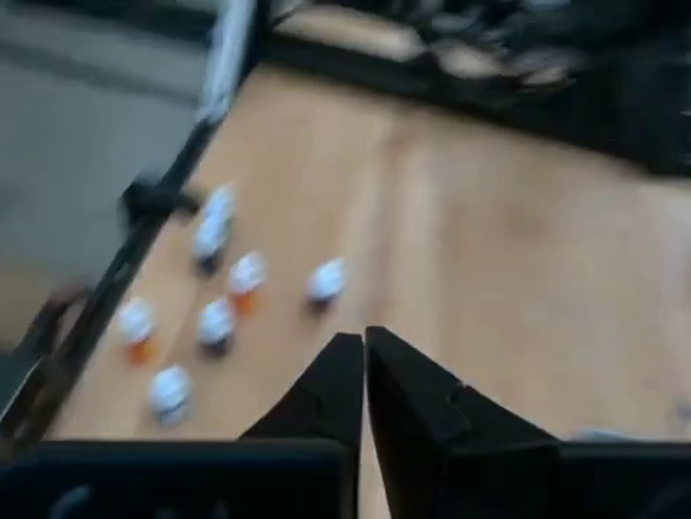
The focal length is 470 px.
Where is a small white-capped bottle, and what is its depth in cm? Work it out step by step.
Location: (168, 393)
Edge pixels: (149, 395), (190, 395)
Size in the image = 190 - 149 = 41 px
Real size ≈ 2.1 cm
Distance from the camera = focal length · real size / size in the image = 470 · 2.1 / 41 = 24.1 cm
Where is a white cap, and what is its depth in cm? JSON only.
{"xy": [218, 318], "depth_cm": 27.5}
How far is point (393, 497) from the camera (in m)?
0.084
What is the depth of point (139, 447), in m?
0.036
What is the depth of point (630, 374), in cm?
34.5
